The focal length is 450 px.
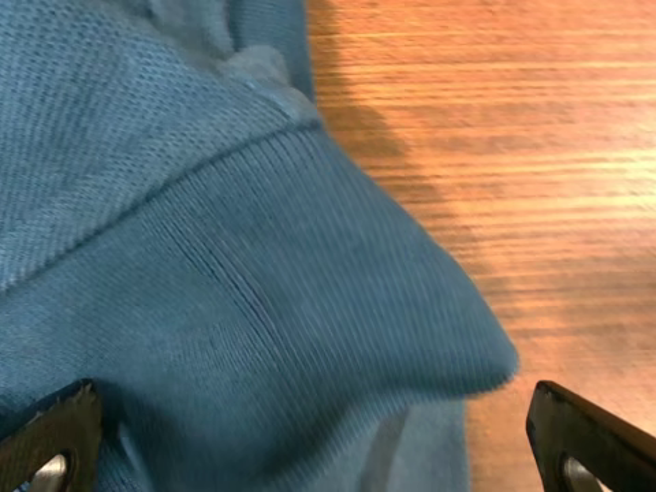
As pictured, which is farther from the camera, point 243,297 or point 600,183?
point 600,183

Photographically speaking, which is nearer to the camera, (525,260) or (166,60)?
(166,60)

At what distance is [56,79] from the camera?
9.2 cm

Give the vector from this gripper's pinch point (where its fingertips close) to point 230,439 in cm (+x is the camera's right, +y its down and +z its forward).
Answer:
(-2.0, 1.2, 0.8)

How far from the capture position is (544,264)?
0.133 m

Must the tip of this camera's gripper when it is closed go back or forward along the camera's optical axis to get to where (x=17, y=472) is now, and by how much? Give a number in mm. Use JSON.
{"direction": "back", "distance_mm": 27}

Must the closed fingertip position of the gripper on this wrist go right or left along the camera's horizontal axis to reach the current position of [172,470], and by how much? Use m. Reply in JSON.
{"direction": "left", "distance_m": 0.034}

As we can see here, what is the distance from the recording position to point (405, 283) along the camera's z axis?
0.101 metres

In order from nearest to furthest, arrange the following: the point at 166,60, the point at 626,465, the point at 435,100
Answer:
the point at 626,465, the point at 166,60, the point at 435,100

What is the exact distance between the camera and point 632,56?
12.9 cm

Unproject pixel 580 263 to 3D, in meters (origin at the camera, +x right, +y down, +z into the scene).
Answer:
(0.075, 0.005, 0.133)

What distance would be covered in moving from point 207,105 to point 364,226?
4.3 cm

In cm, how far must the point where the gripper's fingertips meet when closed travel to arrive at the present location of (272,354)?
1.4

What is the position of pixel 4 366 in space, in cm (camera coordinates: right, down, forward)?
(-7.3, 2.7, 9.7)

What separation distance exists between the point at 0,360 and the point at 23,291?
17 millimetres

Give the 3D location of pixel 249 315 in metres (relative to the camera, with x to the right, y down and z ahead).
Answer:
(-0.018, 0.015, 0.099)

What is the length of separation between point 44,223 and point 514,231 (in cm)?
12.3

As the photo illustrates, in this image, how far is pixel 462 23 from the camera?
125 mm

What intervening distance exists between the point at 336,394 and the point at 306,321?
19mm

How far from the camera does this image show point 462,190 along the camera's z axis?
12.9cm

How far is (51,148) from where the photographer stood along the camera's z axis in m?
0.095

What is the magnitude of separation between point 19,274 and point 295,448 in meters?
0.074

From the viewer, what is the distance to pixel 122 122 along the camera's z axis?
0.095 m

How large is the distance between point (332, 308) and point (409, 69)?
0.072 m

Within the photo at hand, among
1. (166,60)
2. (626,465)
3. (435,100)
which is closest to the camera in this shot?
(626,465)

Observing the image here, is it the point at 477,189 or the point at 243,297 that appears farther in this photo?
the point at 477,189

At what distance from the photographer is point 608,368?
137 millimetres
